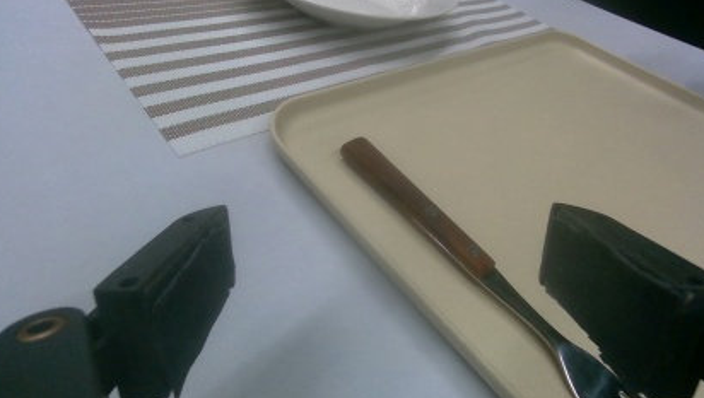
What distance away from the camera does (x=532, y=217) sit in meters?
0.210

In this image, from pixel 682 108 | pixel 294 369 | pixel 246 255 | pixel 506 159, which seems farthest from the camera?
pixel 682 108

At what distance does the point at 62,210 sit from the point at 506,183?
0.231 meters

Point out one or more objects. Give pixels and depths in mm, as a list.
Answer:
- fork (424,214): 183 mm

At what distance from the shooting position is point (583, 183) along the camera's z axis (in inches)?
9.45

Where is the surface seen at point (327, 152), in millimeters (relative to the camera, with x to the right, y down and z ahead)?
(-14, -27, 215)

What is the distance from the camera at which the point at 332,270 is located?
0.166 metres

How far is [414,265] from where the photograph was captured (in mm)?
173

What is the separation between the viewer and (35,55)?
9.07 inches

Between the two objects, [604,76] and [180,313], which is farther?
[604,76]

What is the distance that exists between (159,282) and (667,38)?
66.8 cm

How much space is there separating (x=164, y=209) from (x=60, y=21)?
198 mm

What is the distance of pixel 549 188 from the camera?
0.754 feet

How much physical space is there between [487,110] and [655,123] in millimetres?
162

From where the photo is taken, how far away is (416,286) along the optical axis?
155 mm

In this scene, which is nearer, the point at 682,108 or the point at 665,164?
the point at 665,164

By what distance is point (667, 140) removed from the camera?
0.985 ft

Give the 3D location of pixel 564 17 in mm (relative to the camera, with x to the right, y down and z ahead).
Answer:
(277, -236, 481)
